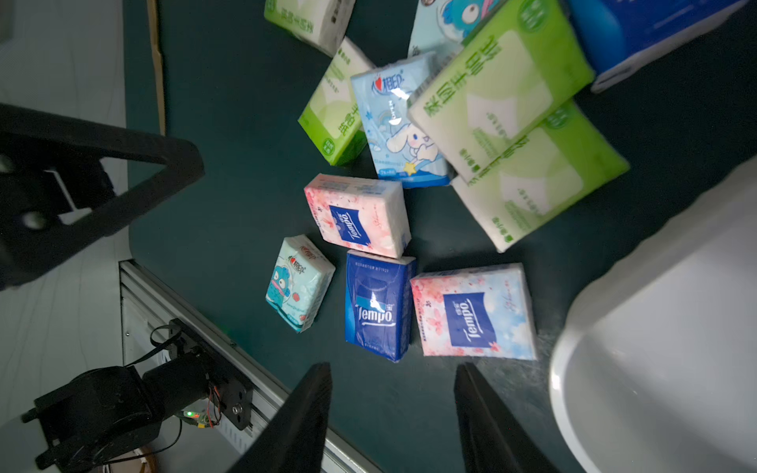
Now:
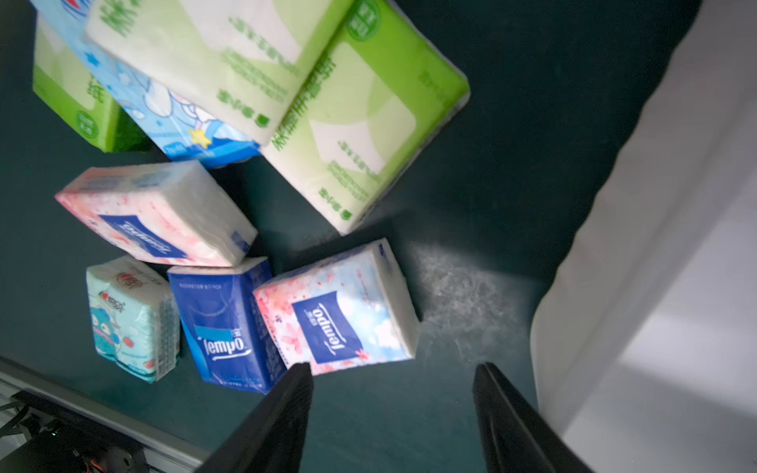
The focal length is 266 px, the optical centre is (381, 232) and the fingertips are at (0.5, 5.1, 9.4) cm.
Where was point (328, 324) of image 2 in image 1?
[471, 316]
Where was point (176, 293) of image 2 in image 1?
[350, 268]
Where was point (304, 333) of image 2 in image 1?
[448, 319]
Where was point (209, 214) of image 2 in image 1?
[397, 219]
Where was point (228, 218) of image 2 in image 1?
[403, 224]
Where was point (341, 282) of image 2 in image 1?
[490, 287]
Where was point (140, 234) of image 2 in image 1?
[349, 223]
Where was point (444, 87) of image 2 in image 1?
[609, 166]
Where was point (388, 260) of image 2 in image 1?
[522, 280]
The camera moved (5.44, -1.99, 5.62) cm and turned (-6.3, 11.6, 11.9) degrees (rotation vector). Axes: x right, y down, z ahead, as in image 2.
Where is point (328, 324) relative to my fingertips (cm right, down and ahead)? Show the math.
In image 1: (471, 316)
Lens distortion: small
Corrected for the turn = (471, 316) rotated by (6.3, -11.6, -11.9) degrees = (424, 268)
Disparity in x = 424 - 328 = 96 px
Pixels from centre = 424 - 381 = 43 px
Depth = (focal length * move right - pixels from centre * move ahead) / disparity = (266 * 5.44 - 43 * 5.62) / 96 = (1447.04 - 241.66) / 96 = 1205.38 / 96 = 12.6 cm
Right of the camera: about -2.5 cm
Down from the camera: about 4.1 cm
Offset = (right, down, depth) - fingertips = (-2.5, 4.1, 12.6) - (0.5, 5.1, 9.4) = (-3.0, -1.0, 3.2) cm
Between the fingers? no
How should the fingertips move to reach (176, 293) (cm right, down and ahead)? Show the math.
In image 1: (350, 268)
Lens distortion: small
Corrected for the turn = (350, 268) rotated by (6.3, -11.6, -11.9) degrees = (300, 251)
Disparity in x = 300 - 176 = 124 px
Pixels from centre = 300 - 381 = -81 px
Depth = (focal length * move right - pixels from centre * move ahead) / disparity = (266 * 5.44 - (-81) * 5.62) / 124 = (1447.04 - (-455.22)) / 124 = 1902.26 / 124 = 15.3 cm
Right of the camera: about -11.9 cm
Down from the camera: about 3.3 cm
Offset = (right, down, depth) - fingertips = (-11.9, 3.3, 15.3) - (0.5, 5.1, 9.4) = (-12.4, -1.8, 5.9) cm
Between the fingers? no
